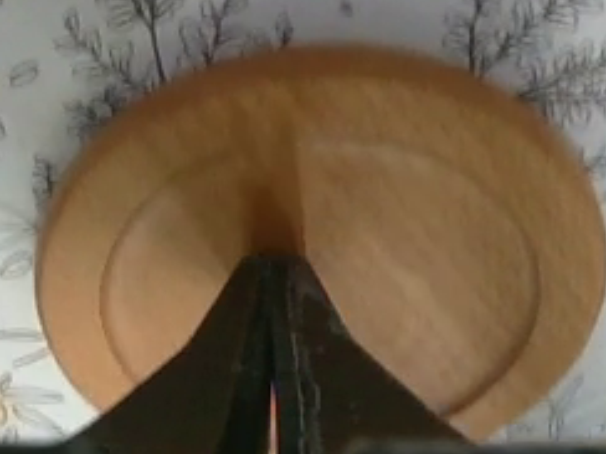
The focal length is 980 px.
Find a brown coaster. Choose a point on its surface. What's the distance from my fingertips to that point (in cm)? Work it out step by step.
Where the fingertips would meet: pixel (275, 279), depth ≈ 14.9 cm
Brown coaster: pixel (445, 214), depth ≈ 14.4 cm
Ahead = object depth - fingertip depth = 14.4 - 14.9 = -0.5 cm
Right of the fingertips ≈ 2.5 cm
Down from the fingertips ≈ -1.0 cm
Distance = sqrt(ahead^2 + right^2 + down^2) = sqrt((-0.5)^2 + 2.5^2 + (-1.0)^2) = 2.7 cm
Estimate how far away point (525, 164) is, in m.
0.138
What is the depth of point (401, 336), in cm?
15.9
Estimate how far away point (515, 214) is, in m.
0.143
